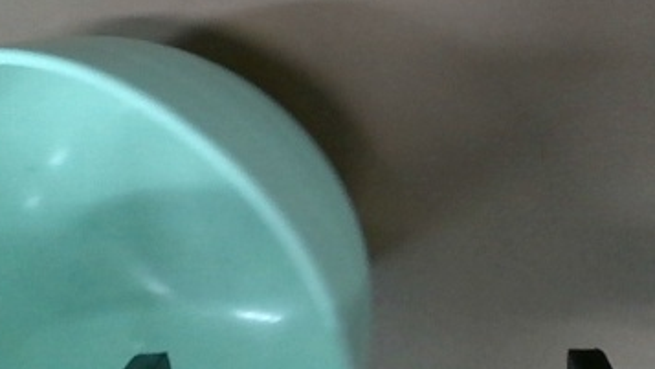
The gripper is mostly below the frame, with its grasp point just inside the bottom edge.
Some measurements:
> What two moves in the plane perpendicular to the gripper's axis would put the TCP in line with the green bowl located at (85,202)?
left: 4 inches, up: 1 inch
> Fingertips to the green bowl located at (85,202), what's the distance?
4 inches
